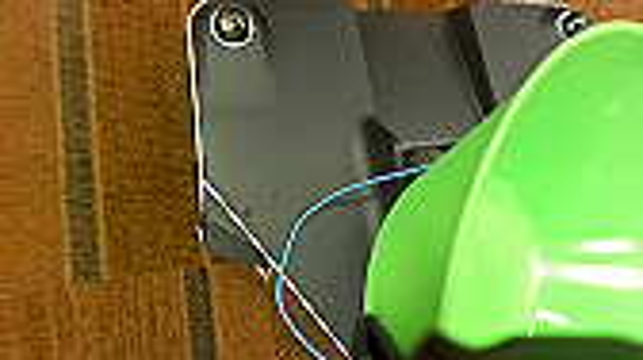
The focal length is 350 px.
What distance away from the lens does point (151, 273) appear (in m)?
0.664

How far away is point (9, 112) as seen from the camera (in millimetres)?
637

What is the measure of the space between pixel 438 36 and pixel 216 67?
35.5cm

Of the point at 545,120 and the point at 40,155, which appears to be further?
the point at 40,155

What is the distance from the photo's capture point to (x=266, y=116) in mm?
431

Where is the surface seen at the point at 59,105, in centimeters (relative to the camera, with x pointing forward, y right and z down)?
(65.4, -49.4, -14.2)

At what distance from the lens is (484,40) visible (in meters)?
0.539

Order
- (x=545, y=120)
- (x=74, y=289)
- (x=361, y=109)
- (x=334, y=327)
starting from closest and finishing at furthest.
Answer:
1. (x=545, y=120)
2. (x=334, y=327)
3. (x=361, y=109)
4. (x=74, y=289)

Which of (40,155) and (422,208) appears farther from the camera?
(40,155)

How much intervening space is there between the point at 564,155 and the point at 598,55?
0.155 ft

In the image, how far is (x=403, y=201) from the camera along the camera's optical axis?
0.503 feet

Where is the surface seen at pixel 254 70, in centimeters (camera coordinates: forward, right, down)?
(44.0, -8.5, -13.9)

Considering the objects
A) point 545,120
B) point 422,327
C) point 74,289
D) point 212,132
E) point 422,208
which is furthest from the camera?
point 74,289

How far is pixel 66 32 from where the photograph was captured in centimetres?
66.6

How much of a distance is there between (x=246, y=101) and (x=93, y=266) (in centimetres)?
46.9

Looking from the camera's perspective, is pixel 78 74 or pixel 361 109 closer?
pixel 361 109

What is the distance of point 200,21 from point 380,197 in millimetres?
314

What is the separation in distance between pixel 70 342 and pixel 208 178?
0.495 metres

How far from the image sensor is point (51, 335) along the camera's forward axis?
62.2 centimetres

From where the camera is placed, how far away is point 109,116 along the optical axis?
670 millimetres

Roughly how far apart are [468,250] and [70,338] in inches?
29.21

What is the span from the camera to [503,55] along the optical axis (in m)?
0.541

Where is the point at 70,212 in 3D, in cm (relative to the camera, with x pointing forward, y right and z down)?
(64.3, -46.4, 6.0)
